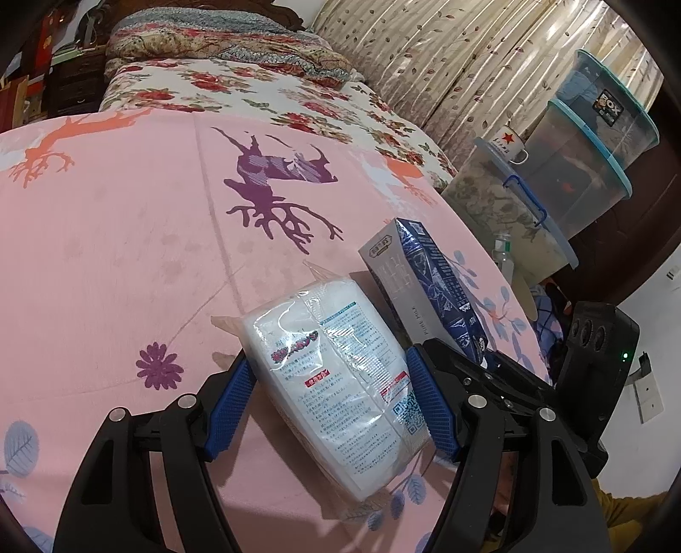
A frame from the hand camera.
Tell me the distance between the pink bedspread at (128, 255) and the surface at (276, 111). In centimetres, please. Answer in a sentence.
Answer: The pink bedspread at (128, 255) and the surface at (276, 111) sit about 66.0 centimetres from each other.
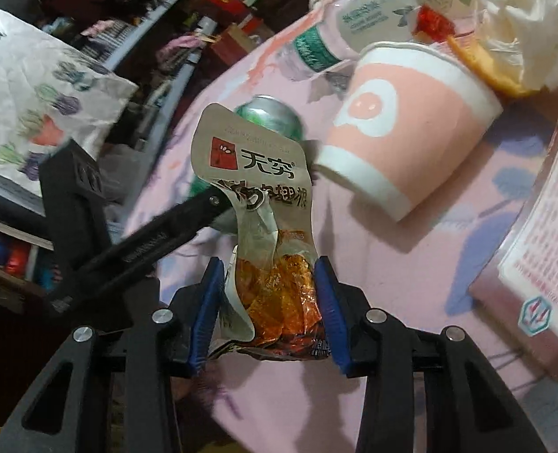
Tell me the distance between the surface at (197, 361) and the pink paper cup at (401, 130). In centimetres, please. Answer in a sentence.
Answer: The surface at (197, 361) and the pink paper cup at (401, 130) sit about 11.6 centimetres from each other.
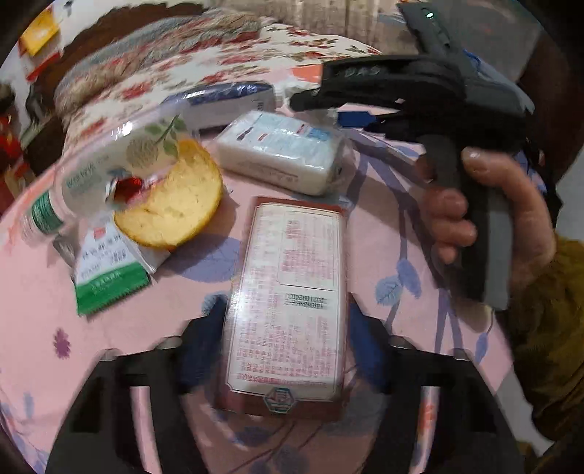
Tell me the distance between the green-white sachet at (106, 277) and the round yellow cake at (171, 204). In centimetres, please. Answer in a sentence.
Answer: The green-white sachet at (106, 277) and the round yellow cake at (171, 204) sit about 7.3 centimetres from each other.
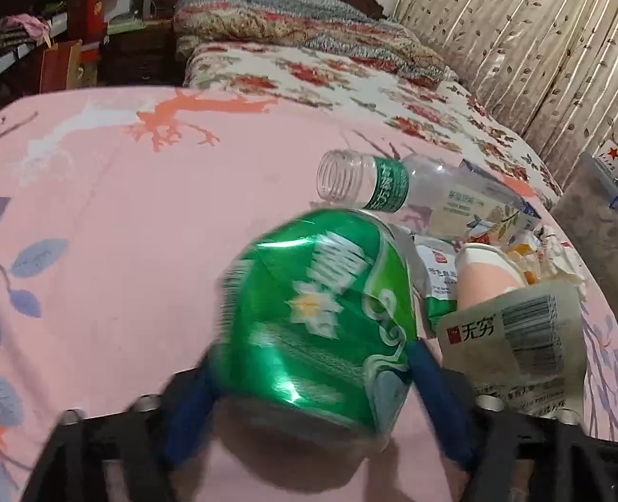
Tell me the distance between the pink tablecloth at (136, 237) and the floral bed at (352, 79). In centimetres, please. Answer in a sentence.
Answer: The pink tablecloth at (136, 237) and the floral bed at (352, 79) sit about 98.8 centimetres from each other.
